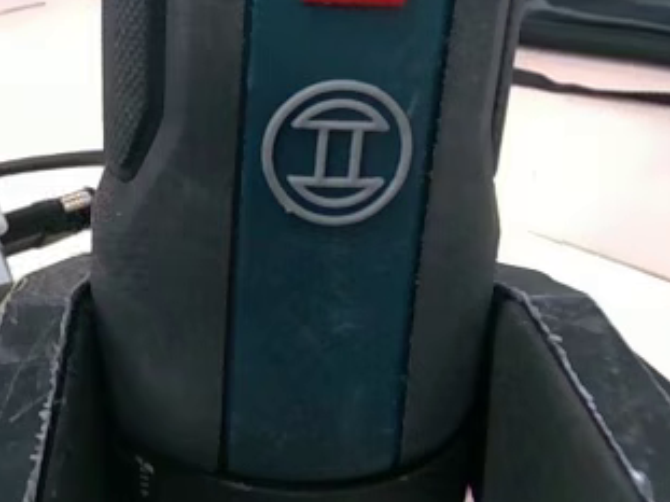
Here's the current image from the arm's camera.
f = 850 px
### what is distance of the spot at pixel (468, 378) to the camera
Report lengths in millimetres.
81mm.

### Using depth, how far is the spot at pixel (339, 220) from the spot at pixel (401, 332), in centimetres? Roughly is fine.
Around 1cm.

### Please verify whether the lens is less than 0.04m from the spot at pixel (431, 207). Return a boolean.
false

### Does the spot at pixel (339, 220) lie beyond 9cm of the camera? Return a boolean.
false

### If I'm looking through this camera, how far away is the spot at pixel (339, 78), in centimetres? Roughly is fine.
Depth: 6cm.

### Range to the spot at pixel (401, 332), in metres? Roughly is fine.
About 0.07m from the camera.

